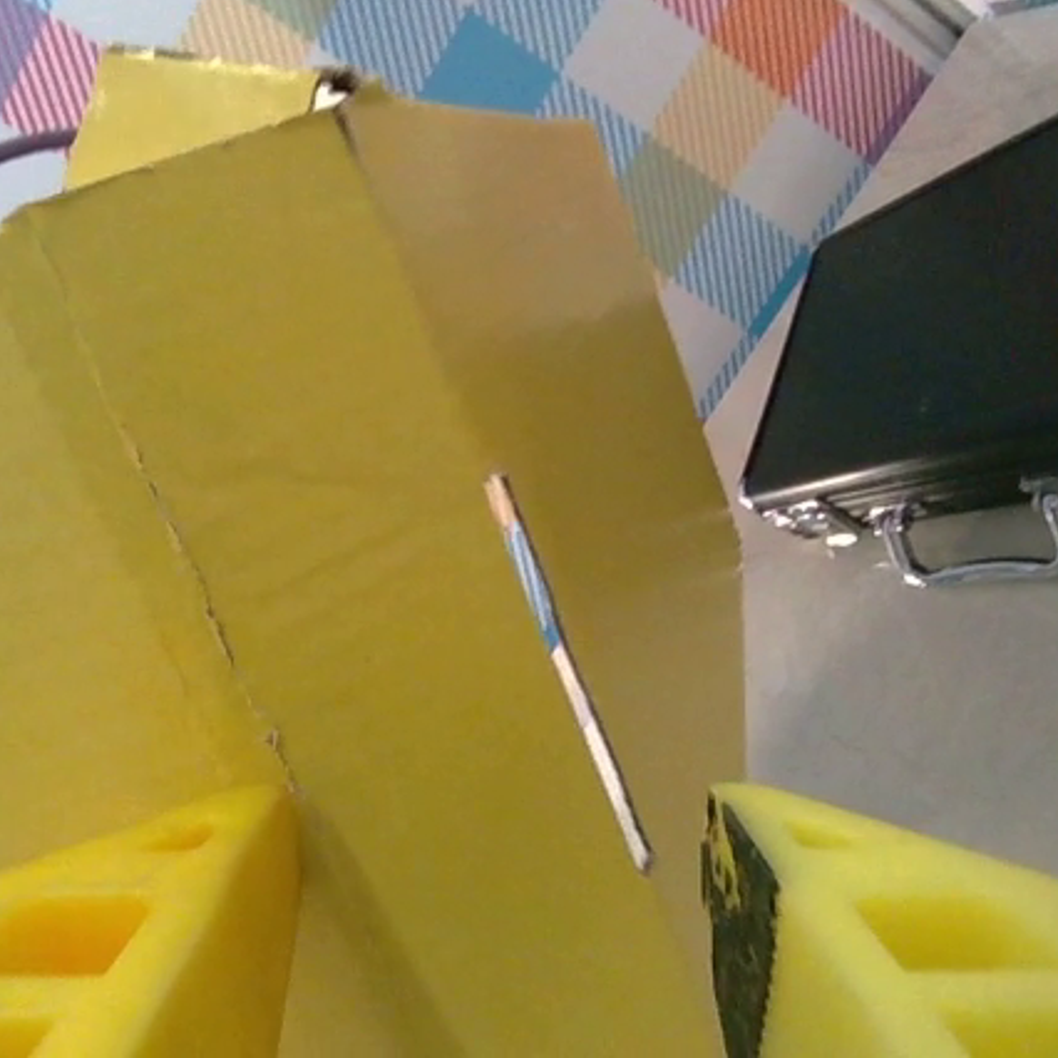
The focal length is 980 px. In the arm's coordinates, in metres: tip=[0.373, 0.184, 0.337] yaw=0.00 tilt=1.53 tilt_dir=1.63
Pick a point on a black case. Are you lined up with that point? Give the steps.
Black case: at (1041, 339)
Spot straight below the gripper: right of the picture
Gap right in the picture ~ 0.067 m, ignoring height (the point only appears left of the landing spot because of the viewpoint)
Gap up in the picture ~ 0.340 m
Picture right, in the arm's axes = (cos(yaw), sin(yaw)) = (cos(0.00), sin(0.00)) = (1.000, 0.000)
Picture up, in the arm's axes = (-sin(yaw), cos(yaw)) = (0.000, 1.000)
Move = gap right * picture right + gap up * picture up = 0.067 * (1.000, 0.000) + 0.340 * (0.000, 1.000) = (0.067, 0.340) m
New position = tip + move = (0.373, 0.184) + (0.067, 0.340) = (0.440, 0.524) m
Distance to move = sqrt(0.067**2 + 0.340**2) = 0.347 m
Lined up (within 0.02 m)? 0.347 >= 0.02, so no
